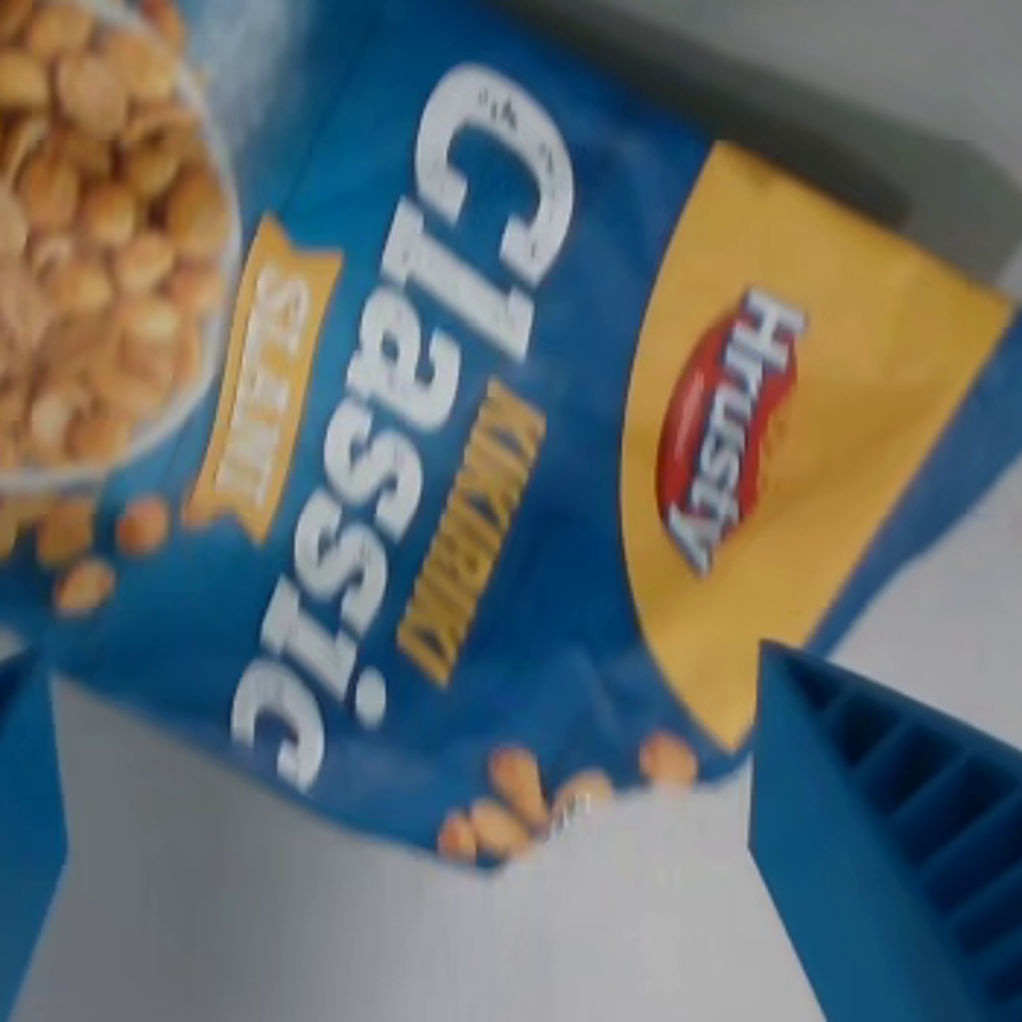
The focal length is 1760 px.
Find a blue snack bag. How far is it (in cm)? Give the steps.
Position in the image: (240, 325)
Edges: (199, 744), (489, 11)
Span in pixels = sqrt((489 - 199)^2 + (744 - 11)^2) = 788 px
Real span ≈ 13.9 cm
Depth = focal length * real span / span in pixels = 1760 * 13.9 / 788 = 31.0 cm
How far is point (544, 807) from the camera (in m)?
0.32
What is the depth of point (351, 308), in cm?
30.2
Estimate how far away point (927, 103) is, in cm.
30.6
